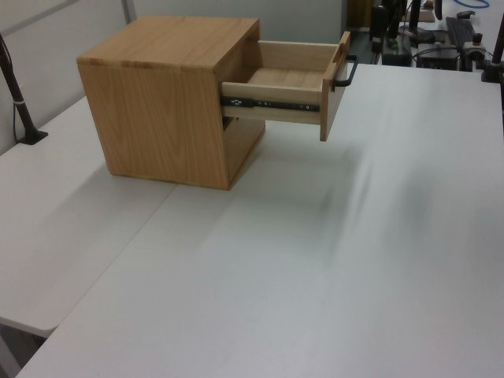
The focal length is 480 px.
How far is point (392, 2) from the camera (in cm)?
100.8
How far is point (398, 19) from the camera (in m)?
1.08
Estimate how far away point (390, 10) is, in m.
1.01
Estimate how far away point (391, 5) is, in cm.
100.9
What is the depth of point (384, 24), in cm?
102.3
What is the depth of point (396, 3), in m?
1.03
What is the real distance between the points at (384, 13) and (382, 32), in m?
0.05
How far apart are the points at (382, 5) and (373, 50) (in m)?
0.10
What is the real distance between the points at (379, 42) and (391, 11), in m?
0.07
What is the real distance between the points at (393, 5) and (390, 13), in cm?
1.7
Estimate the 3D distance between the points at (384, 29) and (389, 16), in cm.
3.0
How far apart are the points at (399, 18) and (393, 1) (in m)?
0.08
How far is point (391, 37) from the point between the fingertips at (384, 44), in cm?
4.3
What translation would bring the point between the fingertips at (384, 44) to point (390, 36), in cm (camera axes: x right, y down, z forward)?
2.2, -2.6, 2.6
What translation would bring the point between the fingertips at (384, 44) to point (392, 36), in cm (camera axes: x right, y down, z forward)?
2.5, -2.6, 2.4
